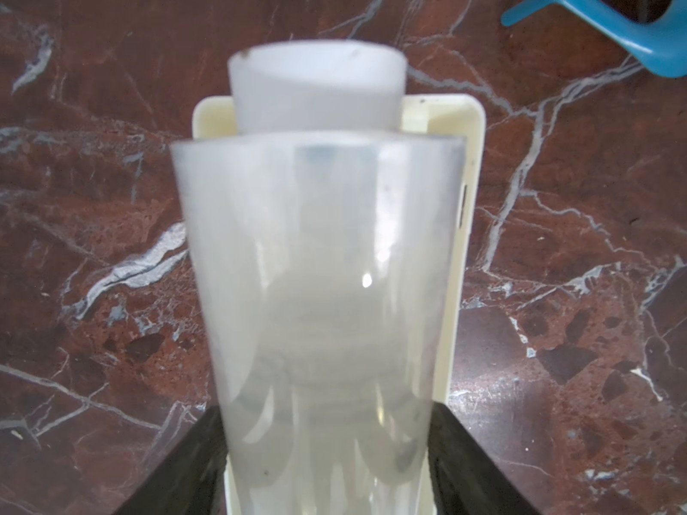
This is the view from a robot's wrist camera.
Tell me the distance from the viewpoint to pixel (68,235).
Answer: 161 mm
Let me know the depth of pixel (160,421).
Answer: 186 mm
Say the depth of pixel (335,24).
Answer: 140 mm
From where the camera stands, is pixel (231,413) or pixel (39,362) closer?
Answer: Pixel (231,413)
